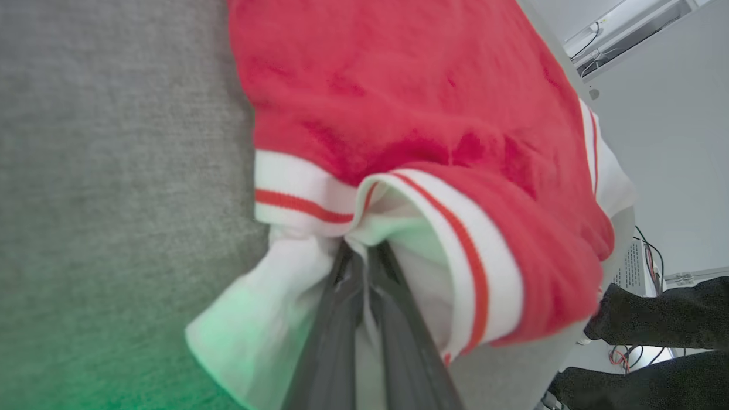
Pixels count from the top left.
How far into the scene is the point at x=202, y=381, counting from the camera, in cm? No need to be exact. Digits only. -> 8
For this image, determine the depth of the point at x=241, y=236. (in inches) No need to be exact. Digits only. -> 4
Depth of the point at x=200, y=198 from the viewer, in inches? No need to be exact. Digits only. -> 4
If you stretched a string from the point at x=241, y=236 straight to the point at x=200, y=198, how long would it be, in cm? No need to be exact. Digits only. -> 2
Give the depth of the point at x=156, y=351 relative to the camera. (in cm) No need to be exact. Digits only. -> 8
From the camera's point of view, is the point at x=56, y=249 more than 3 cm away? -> yes
